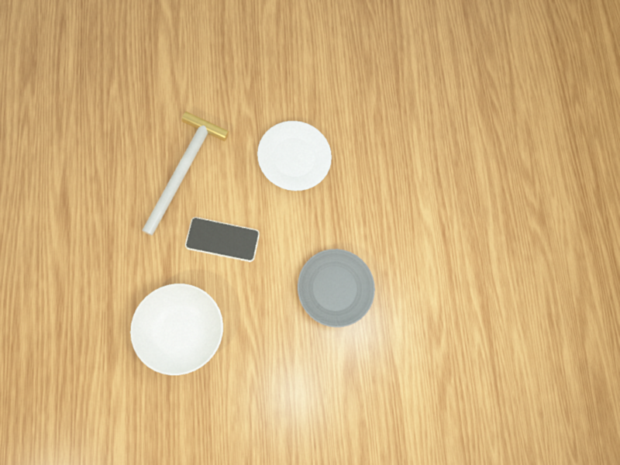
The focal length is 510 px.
depth from camera for the plate seen at 294,156
Tell me briefly.
Answer: 122.8 cm from the camera.
what is distance of the bowl seen at 177,329 to the camera
Tell me briefly.
Answer: About 109.8 cm from the camera.
What's farther from the viewpoint: the spot at pixel 275,418 or the spot at pixel 587,182? Tell me briefly.
Answer: The more distant is the spot at pixel 587,182.
Find the real distance, not the image one, between the phone seen at 222,239 and the spot at pixel 56,461. Tell me briefly.
Answer: Estimated: 55.6 cm.
How far away from the viewer does the spot at pixel 496,309 sit? Tell me briefly.
Answer: 121.3 cm or so.
How far away does the phone seen at 222,239 sit from the point where this was shot? Tell me briefly.
Answer: The phone seen at 222,239 sits about 115.2 cm away.
Say how far the plate seen at 294,156 is from the bowl seen at 177,329. Tell me briefly.
Answer: Somewhere around 48.7 cm.
